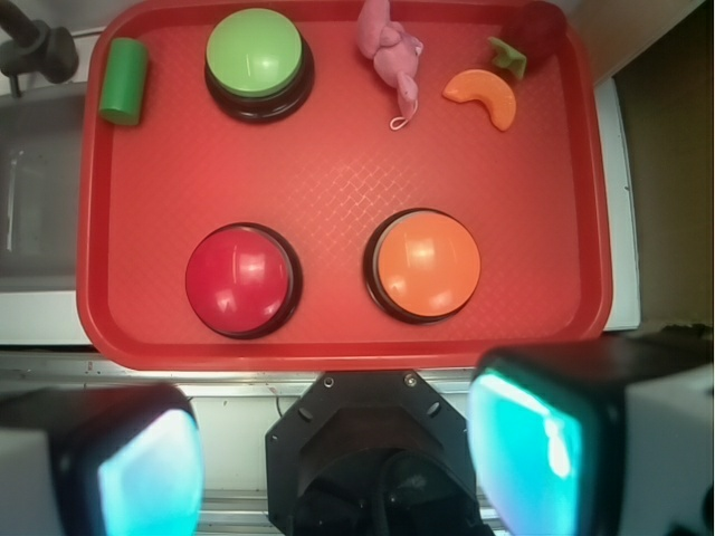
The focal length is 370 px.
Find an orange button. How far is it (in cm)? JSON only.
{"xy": [426, 264], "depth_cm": 24.7}
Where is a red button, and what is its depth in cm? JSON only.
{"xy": [239, 276], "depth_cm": 24.3}
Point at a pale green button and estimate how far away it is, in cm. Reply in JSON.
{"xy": [256, 51], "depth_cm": 25.7}
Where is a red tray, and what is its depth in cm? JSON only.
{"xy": [335, 169], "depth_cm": 28.6}
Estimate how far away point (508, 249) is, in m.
0.287
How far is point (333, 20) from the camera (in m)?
0.293
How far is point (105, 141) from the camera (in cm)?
27.7
